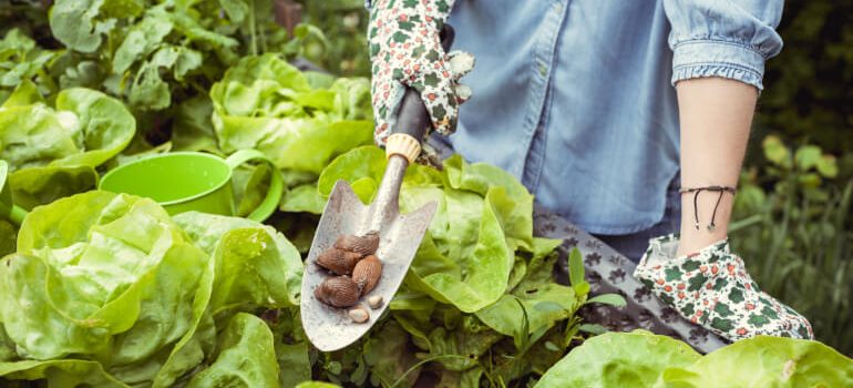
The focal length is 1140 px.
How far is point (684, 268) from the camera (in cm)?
100.0
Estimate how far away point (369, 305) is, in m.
0.921
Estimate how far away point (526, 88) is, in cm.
125.5
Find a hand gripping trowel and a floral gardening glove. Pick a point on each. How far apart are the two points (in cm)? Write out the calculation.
Hand gripping trowel: pixel (365, 222), depth ≈ 100.5 cm
Floral gardening glove: pixel (716, 292), depth ≈ 99.9 cm
Offset across the image ≈ 31.4 cm
Depth offset = 100.5 - 99.9 = 0.6 cm
Total distance = √(offset across the image² + depth offset²) = √(31.4² + 0.6²) = 31.4 cm
